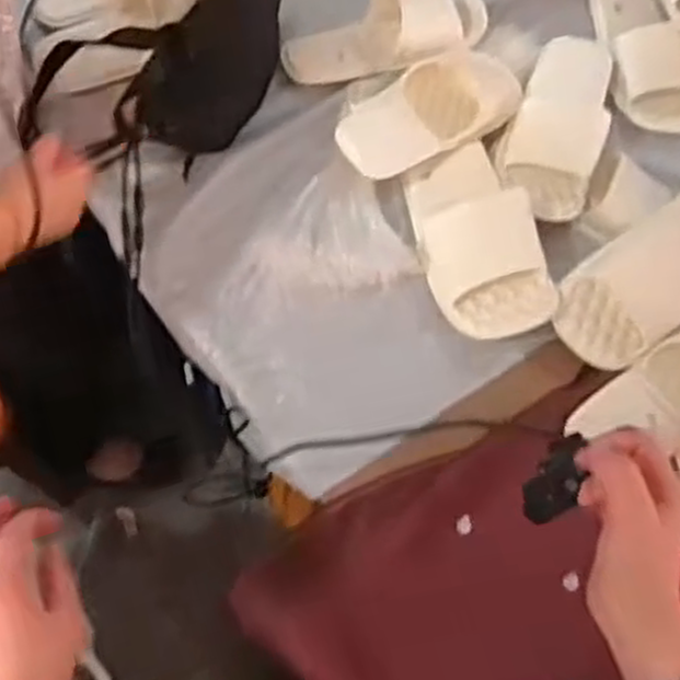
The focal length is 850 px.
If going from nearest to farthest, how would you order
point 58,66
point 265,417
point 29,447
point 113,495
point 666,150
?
point 265,417 < point 58,66 < point 666,150 < point 29,447 < point 113,495

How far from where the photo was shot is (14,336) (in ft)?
4.296

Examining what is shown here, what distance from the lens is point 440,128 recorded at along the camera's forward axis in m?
0.959

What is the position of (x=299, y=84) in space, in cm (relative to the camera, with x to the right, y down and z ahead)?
(-4.8, -29.2, 99.6)

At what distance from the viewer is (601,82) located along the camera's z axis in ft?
3.404

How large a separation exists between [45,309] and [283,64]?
0.580 metres

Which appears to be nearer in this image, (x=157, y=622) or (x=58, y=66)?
(x=58, y=66)

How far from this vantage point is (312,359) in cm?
86.2

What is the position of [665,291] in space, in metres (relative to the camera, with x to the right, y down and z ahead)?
(0.323, -0.047, 0.883)

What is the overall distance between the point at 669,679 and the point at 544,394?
40.3 cm

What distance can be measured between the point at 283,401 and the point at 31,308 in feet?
2.148

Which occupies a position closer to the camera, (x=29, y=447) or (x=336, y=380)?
(x=336, y=380)

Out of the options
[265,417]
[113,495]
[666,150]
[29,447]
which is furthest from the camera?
[113,495]

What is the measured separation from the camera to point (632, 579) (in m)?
0.505

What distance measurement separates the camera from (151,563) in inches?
59.24

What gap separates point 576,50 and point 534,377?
0.443 m

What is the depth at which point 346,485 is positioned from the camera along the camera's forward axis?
0.781m

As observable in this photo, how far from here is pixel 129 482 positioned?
148.5 centimetres

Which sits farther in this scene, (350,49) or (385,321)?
(350,49)

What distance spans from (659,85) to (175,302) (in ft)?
2.061

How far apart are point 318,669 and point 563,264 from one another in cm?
51.2

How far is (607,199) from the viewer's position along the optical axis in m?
0.950

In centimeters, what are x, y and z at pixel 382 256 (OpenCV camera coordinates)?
(4.4, -8.6, 90.2)
